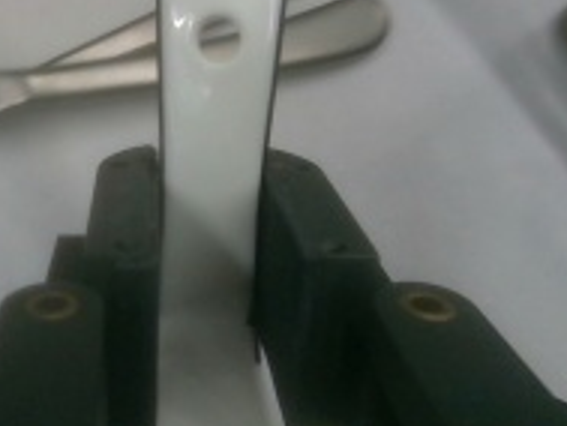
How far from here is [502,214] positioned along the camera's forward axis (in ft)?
0.65

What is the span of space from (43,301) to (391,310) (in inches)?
1.38

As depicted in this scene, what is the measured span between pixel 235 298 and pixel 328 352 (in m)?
0.02

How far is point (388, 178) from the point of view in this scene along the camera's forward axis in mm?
192

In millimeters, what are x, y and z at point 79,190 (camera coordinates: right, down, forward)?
(-55, -6, 170)

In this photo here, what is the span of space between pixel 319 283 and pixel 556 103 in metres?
0.16

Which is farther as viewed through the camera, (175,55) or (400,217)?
(400,217)

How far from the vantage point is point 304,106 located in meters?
0.19

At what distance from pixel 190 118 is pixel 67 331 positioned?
0.04m

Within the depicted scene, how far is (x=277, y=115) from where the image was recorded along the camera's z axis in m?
0.19

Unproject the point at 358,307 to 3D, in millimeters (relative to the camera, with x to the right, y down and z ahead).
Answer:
(7, 10, 73)

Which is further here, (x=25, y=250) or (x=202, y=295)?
(x=25, y=250)

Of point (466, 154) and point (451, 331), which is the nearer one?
point (451, 331)

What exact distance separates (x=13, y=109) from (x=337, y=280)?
120mm

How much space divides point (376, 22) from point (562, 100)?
0.195 feet

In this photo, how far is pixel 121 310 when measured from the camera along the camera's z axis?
0.216 feet

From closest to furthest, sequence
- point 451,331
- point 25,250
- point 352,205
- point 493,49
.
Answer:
point 451,331 → point 25,250 → point 352,205 → point 493,49

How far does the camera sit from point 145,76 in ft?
0.56

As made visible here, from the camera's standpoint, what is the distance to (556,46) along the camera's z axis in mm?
213

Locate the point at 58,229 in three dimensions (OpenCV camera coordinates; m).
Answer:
(-0.059, 0.005, 0.167)

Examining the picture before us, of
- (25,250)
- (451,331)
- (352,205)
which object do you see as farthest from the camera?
(352,205)

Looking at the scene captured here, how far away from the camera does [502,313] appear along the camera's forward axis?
192 millimetres

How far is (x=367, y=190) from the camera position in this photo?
19.0 cm
